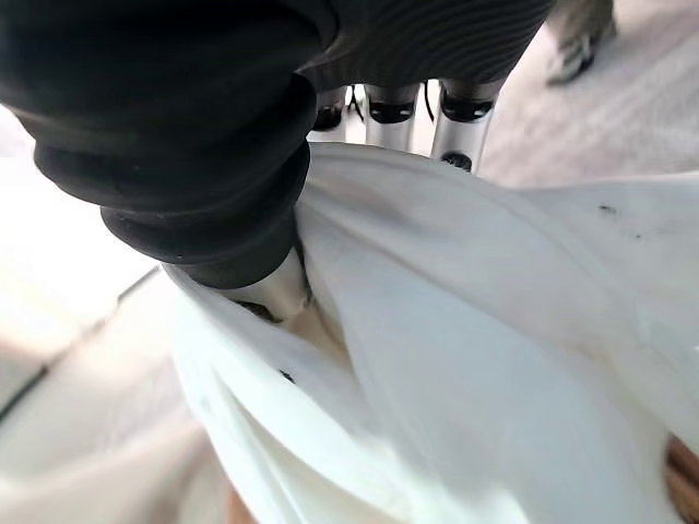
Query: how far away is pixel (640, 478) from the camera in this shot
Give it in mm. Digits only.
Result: 108
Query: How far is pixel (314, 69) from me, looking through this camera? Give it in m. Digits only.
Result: 0.079
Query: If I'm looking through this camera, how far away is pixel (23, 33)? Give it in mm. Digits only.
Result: 38
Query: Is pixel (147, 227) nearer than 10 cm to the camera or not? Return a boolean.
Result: True
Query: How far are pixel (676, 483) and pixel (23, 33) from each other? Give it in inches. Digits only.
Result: 7.3
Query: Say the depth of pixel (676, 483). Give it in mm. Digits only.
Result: 107
